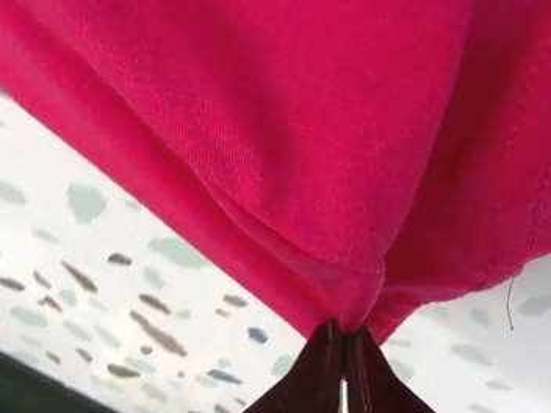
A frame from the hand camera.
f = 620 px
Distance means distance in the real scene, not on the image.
[request] Please give distance of the point at (x=179, y=88) from the point at (x=111, y=49).
[reply] Just about 1.6 centimetres.
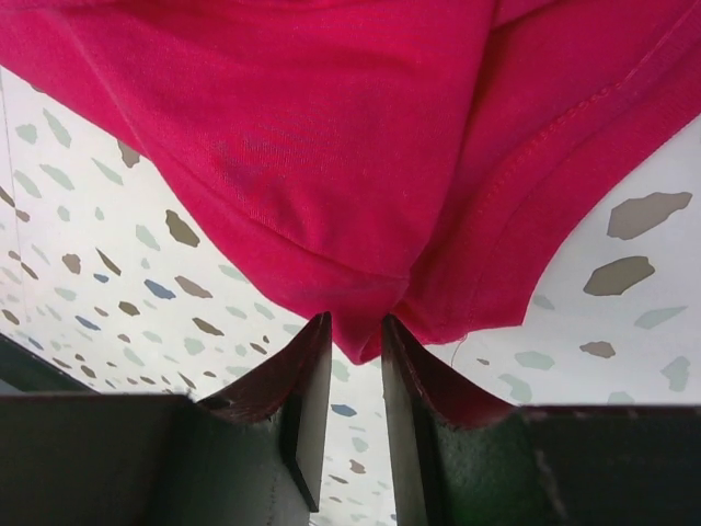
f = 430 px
[request] Please give distance of the point at (x=416, y=219) from the point at (x=381, y=213).
[reply] Just about 1.0 centimetres.
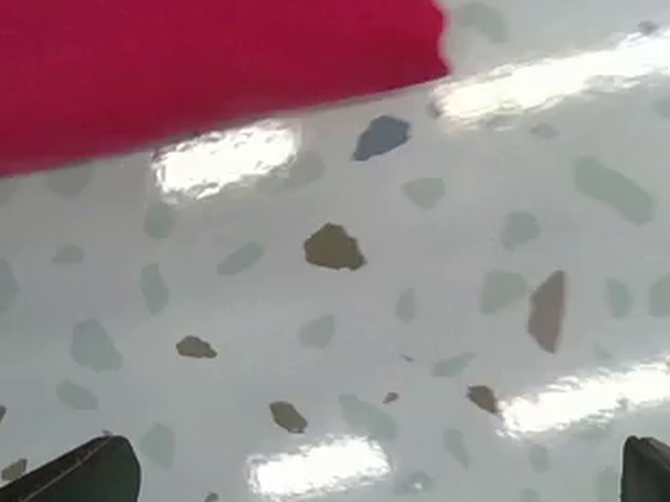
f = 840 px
[request] Please give distance of the point at (x=587, y=438) from the point at (x=520, y=116).
[reply] Just about 11.1 centimetres.
